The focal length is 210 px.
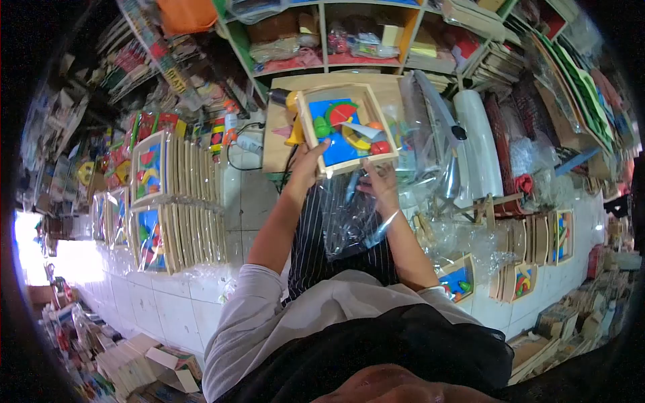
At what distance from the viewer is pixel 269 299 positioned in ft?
0.963

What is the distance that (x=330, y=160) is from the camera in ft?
1.674

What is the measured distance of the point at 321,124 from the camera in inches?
19.09

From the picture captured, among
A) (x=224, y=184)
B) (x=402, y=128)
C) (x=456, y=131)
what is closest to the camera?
(x=456, y=131)

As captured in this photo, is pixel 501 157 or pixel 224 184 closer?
pixel 501 157

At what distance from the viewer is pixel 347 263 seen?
0.542 meters

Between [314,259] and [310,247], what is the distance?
3.2 cm

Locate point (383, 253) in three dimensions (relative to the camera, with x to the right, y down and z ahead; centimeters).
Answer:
(13.4, 13.2, 51.7)

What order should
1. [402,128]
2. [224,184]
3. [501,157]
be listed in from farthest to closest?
[224,184] → [501,157] → [402,128]

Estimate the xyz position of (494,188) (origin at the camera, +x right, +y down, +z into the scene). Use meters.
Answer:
(0.620, -0.056, 0.613)

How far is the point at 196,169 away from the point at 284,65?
54.5 cm

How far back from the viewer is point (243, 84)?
0.934 m

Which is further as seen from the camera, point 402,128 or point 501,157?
point 501,157

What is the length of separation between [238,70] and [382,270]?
1.177 m

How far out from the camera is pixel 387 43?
594mm

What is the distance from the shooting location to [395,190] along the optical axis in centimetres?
44.1

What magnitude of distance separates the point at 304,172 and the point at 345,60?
0.526 metres

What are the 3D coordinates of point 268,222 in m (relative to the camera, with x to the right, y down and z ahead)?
(-0.128, 0.038, 0.403)

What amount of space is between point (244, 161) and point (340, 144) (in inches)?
26.29

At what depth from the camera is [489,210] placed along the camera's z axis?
2.080ft

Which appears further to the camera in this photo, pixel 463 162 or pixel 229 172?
pixel 229 172

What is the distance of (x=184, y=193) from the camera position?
2.036 feet

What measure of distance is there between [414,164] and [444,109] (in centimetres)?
21.8
